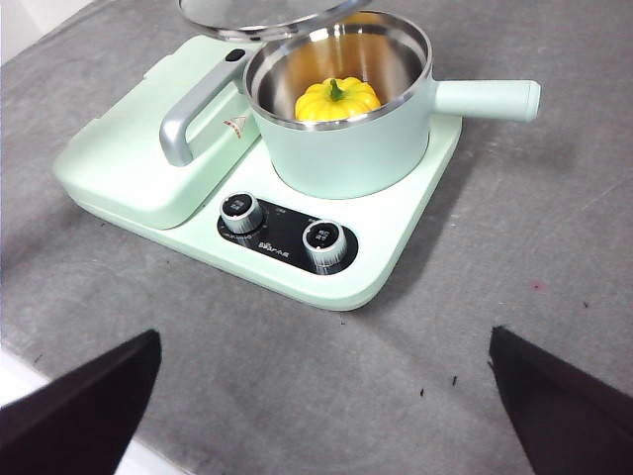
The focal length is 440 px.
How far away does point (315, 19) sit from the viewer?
333mm

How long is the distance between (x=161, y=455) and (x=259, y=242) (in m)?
0.18

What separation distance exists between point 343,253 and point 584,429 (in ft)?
0.89

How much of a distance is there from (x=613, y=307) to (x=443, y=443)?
0.17 meters

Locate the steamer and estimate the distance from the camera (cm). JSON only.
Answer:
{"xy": [345, 129], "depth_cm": 33.2}

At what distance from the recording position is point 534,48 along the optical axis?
1.833 feet

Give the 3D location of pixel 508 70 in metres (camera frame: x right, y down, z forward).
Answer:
(0.223, -0.200, 0.542)

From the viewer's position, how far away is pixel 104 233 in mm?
497

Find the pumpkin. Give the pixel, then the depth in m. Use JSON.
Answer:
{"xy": [337, 99], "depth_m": 0.392}

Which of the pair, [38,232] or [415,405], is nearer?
[415,405]

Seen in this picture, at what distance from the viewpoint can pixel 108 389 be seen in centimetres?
9.8

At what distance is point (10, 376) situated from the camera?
1.337 feet

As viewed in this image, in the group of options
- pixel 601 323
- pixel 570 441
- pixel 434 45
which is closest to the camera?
pixel 570 441

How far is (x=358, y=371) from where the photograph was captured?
1.161 ft

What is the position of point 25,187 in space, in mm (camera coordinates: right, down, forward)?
(-382, -62, 572)

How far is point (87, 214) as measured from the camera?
1.705 feet

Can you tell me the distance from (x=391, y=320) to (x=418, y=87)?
0.19 meters

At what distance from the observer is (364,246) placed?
360 millimetres

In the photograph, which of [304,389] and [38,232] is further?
[38,232]
